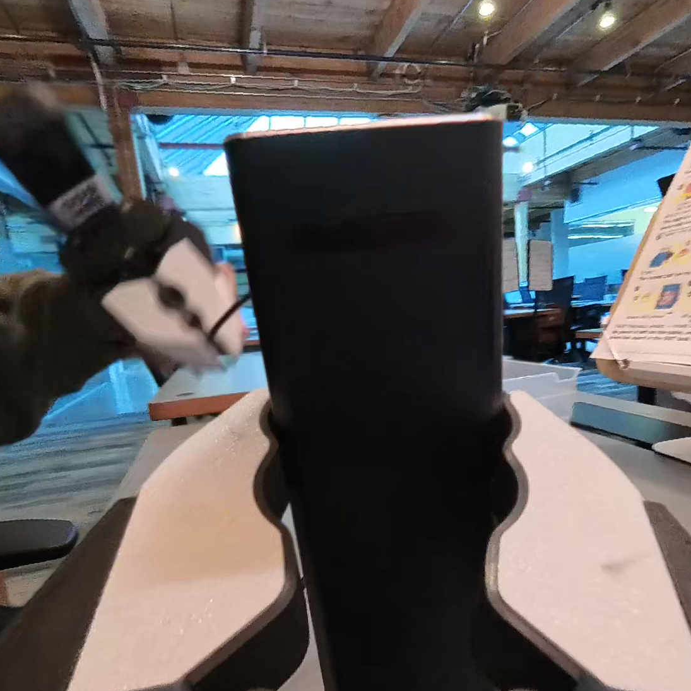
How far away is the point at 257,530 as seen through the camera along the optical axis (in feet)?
0.267

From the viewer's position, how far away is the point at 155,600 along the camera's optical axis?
7.0 centimetres

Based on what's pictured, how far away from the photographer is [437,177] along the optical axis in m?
0.094

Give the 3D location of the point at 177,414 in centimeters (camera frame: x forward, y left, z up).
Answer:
(95.2, 30.1, -13.8)

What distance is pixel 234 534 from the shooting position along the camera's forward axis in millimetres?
81

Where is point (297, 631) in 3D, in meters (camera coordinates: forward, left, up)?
(0.071, 0.007, -0.043)

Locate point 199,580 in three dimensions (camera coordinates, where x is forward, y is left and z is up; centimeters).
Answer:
(7.3, 2.1, -3.5)

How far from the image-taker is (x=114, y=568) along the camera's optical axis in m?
0.076

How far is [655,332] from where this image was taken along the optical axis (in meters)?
0.488

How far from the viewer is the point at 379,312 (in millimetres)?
99

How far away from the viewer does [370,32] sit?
17.722 ft

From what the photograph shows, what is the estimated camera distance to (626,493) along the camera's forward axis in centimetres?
8.4
